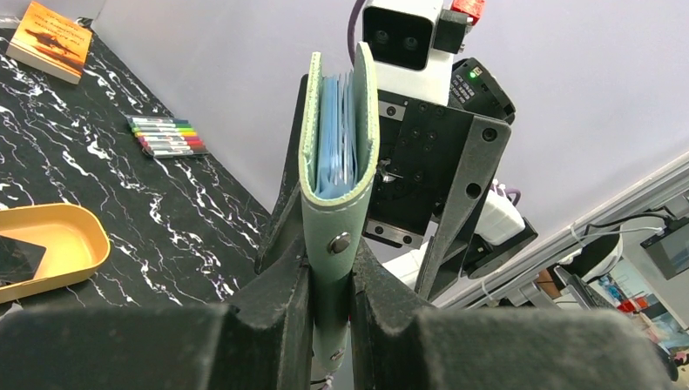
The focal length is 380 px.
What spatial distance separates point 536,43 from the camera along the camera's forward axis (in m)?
0.649

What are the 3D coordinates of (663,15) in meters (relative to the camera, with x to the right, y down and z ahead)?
(0.499, -0.282, 0.593)

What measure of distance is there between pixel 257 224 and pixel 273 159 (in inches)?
5.88

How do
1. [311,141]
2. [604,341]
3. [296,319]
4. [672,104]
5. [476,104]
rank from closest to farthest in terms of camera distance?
[604,341] < [296,319] < [311,141] < [476,104] < [672,104]

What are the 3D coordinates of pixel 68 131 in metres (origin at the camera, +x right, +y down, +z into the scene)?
(-0.459, -0.107, 0.610)

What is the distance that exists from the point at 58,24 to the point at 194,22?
0.256m

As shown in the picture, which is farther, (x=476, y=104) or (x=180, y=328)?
(x=476, y=104)

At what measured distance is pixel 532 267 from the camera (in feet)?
2.486

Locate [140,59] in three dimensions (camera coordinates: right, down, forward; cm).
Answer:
(-46.9, -31.2, 84.9)

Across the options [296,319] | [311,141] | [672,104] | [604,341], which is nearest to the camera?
[604,341]

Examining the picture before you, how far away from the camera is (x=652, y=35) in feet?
1.982

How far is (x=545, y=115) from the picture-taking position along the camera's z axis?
0.682 meters

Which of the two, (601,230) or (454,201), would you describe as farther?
(601,230)

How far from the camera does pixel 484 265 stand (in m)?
0.558

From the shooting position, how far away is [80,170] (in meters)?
0.580

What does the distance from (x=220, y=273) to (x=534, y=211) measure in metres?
0.604

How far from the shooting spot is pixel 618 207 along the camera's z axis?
0.682 meters

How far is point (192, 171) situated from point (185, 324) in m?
0.795

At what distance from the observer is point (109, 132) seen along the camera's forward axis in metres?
0.670

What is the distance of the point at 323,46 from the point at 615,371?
30.49 inches

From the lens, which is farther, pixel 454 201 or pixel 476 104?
pixel 476 104

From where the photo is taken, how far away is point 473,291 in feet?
2.669

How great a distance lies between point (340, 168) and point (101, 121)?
2.439 ft
